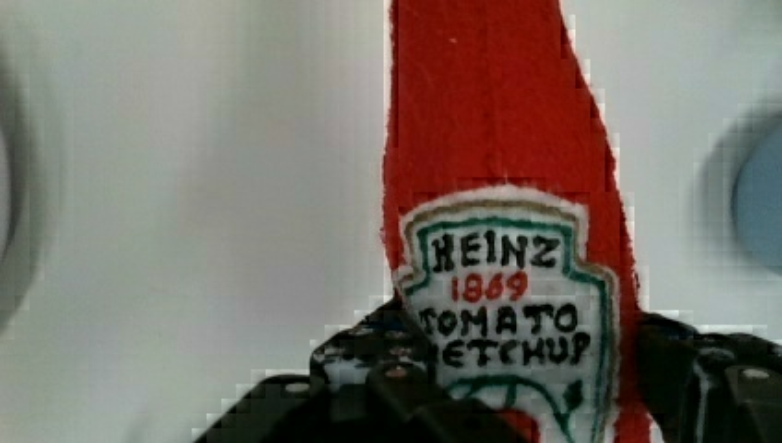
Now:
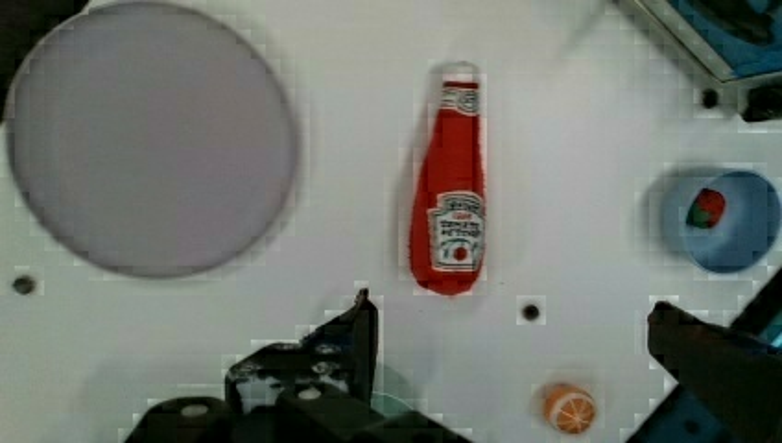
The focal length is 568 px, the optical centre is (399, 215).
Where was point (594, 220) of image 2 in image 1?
out of view
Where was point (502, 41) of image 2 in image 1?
out of view
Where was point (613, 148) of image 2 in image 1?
out of view
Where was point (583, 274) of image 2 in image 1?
out of view
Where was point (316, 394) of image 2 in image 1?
on the gripper
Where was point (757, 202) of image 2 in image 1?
out of view
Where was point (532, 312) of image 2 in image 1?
out of view
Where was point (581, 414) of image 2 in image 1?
out of view
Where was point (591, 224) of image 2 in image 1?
out of view
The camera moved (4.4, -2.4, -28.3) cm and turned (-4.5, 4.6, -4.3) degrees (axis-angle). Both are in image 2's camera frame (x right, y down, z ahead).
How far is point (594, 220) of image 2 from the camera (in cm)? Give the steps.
In image 1: out of view, so can't triangulate
Estimated depth ≈ 47.8 cm
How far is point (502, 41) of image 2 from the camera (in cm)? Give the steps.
In image 1: out of view, so can't triangulate
Estimated depth ≈ 48.9 cm
